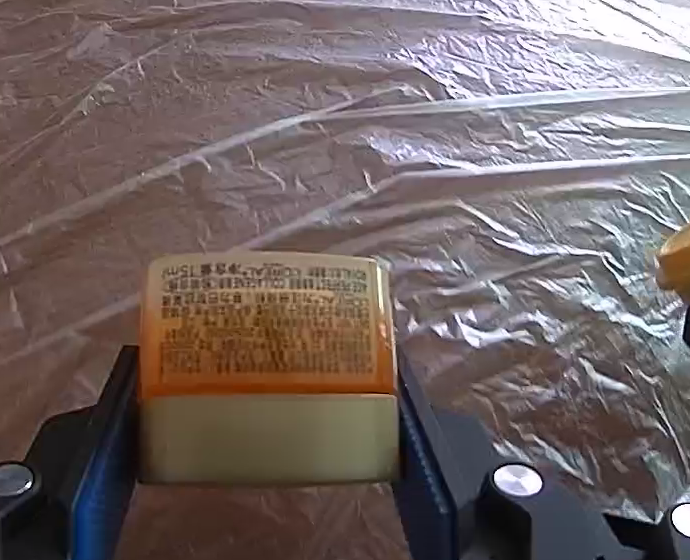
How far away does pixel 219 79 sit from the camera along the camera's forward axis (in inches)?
8.10

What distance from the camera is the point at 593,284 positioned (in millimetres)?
203

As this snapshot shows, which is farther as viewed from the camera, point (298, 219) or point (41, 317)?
point (298, 219)

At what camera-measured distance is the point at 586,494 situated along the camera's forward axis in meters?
0.167

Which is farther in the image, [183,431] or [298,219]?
[298,219]

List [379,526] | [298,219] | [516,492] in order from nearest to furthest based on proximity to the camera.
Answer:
[516,492], [379,526], [298,219]

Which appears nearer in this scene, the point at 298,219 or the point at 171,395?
the point at 171,395

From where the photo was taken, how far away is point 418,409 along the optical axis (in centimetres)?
9.5

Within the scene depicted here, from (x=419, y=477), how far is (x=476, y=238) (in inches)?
4.89

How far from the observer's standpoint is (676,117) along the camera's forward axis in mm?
264

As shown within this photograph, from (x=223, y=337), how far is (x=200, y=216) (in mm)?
98

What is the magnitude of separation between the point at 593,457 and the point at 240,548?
10.7cm

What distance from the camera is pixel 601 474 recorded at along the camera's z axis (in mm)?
172

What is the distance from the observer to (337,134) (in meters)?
0.206

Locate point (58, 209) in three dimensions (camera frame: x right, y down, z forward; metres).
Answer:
(-0.085, -0.020, 0.169)

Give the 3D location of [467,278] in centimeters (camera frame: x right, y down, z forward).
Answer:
(3.9, 0.0, 19.1)

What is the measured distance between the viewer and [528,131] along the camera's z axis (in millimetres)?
230

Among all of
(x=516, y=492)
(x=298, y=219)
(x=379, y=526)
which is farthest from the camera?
(x=298, y=219)

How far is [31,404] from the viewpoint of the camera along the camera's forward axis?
0.143m

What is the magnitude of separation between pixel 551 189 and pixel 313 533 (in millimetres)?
146

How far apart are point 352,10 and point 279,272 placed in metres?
0.183

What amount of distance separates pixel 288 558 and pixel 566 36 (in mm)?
256

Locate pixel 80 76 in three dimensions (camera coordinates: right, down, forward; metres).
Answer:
(-0.092, -0.071, 0.193)
